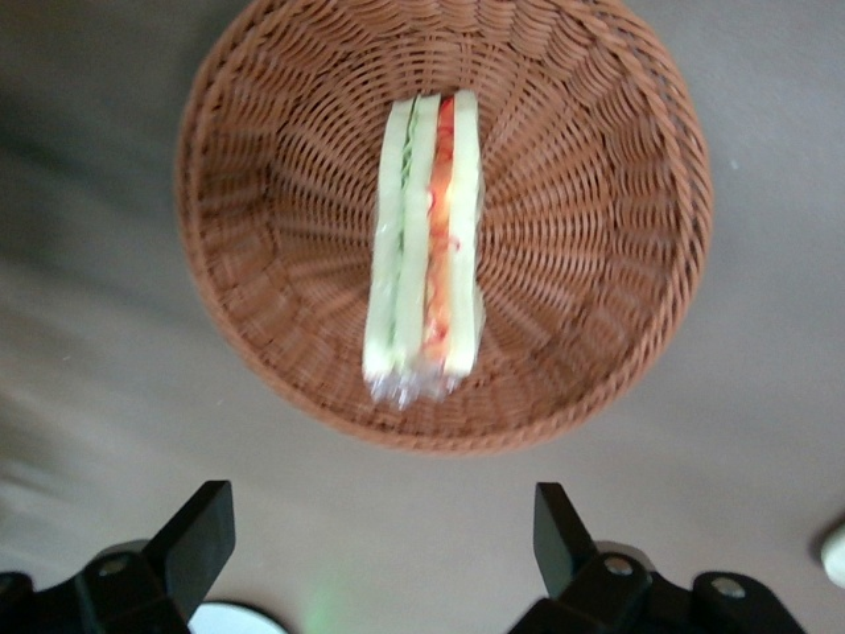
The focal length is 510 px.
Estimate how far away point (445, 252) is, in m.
0.240
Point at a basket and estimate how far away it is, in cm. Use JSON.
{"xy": [264, 159], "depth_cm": 31.0}
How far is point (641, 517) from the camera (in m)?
0.433
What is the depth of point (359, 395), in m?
0.361
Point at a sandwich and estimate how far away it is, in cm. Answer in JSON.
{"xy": [425, 252], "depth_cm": 24.0}
